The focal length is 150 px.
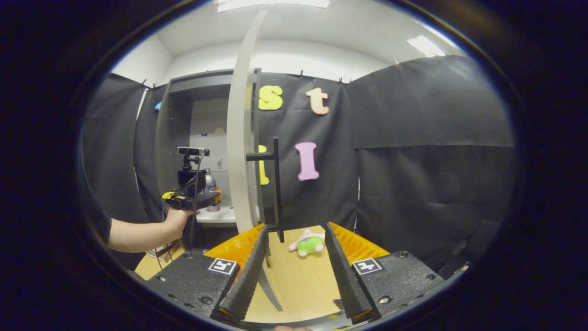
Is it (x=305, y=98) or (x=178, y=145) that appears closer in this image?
(x=178, y=145)

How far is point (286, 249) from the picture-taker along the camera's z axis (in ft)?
2.09

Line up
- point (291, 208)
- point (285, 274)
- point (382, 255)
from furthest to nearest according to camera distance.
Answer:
point (291, 208) > point (285, 274) > point (382, 255)

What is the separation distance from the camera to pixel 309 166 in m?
1.05

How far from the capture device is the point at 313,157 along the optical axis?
106.7cm

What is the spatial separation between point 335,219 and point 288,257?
0.61 metres

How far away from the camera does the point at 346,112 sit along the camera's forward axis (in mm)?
1134

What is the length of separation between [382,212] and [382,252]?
3.373ft

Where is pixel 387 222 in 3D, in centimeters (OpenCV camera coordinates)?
(66.6, 43.6, 83.6)

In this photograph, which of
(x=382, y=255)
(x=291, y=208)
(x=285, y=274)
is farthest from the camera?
(x=291, y=208)

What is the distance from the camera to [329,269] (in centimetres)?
47.1

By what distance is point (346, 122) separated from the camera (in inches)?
44.27

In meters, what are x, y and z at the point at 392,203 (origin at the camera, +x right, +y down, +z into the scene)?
(0.668, 0.272, 0.827)

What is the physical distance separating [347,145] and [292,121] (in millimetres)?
489

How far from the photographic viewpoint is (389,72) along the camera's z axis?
2.268ft

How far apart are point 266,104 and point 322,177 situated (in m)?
0.79

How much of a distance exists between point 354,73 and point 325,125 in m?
0.87

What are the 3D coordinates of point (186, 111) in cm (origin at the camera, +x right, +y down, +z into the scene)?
(-56.6, -33.7, 55.5)

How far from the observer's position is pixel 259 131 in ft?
3.40

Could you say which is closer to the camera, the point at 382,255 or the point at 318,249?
the point at 382,255

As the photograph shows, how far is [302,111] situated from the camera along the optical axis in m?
1.10

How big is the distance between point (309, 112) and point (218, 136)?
0.74m

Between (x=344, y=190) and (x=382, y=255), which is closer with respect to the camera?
(x=382, y=255)
